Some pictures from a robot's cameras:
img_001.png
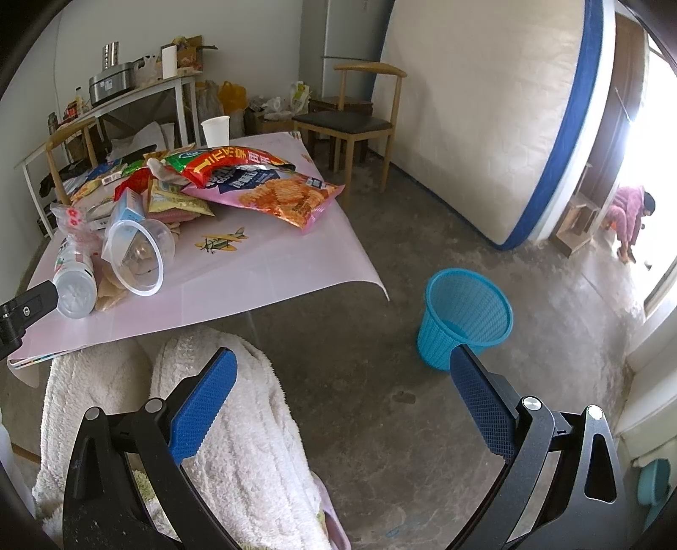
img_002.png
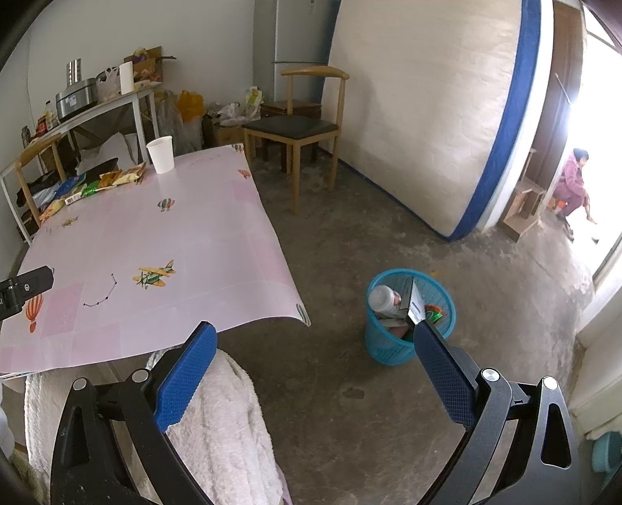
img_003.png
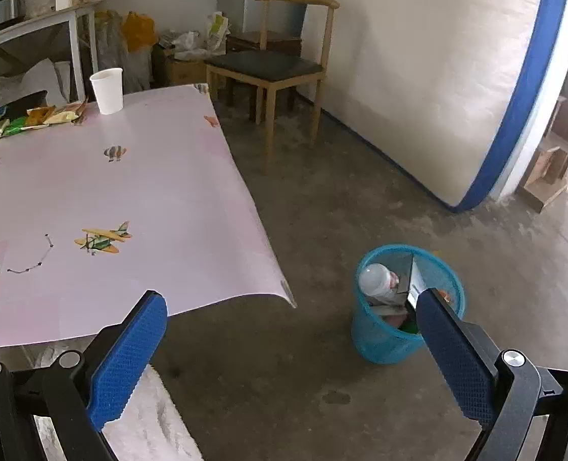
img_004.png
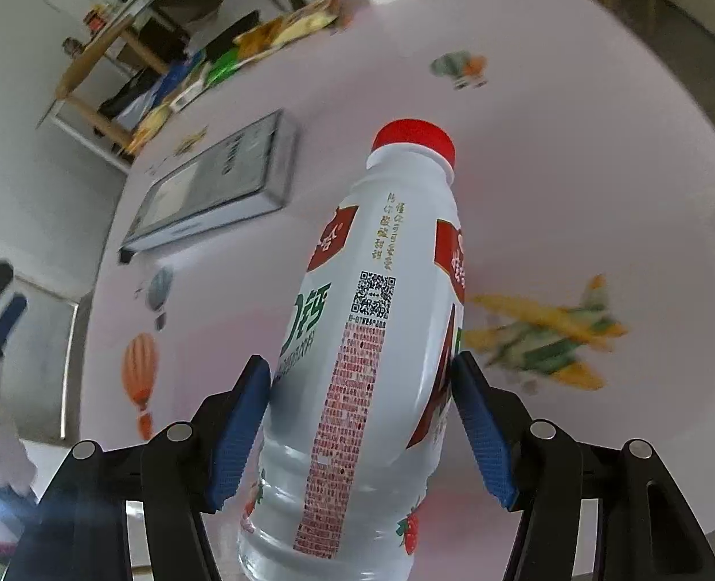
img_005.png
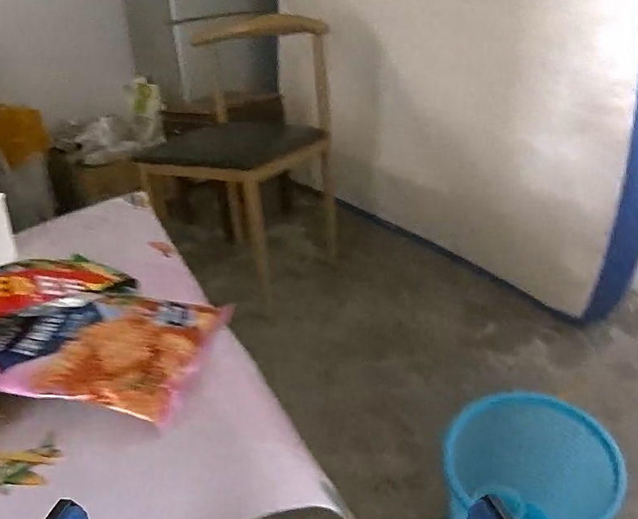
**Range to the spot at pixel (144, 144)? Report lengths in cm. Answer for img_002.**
I'd estimate 96.0 cm.

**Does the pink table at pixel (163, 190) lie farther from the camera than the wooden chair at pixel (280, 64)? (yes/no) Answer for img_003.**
No.

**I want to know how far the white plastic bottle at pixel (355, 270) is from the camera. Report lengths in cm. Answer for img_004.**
9.8 cm from the camera.

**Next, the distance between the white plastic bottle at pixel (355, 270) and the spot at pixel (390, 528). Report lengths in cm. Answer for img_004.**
It's about 7.4 cm.

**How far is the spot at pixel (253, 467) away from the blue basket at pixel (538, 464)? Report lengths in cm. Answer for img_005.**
Estimated: 54.9 cm.

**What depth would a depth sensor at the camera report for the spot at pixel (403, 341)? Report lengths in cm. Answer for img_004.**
Maybe 9.2 cm.

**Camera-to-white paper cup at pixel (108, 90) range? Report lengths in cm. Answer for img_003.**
Looks like 49.5 cm.

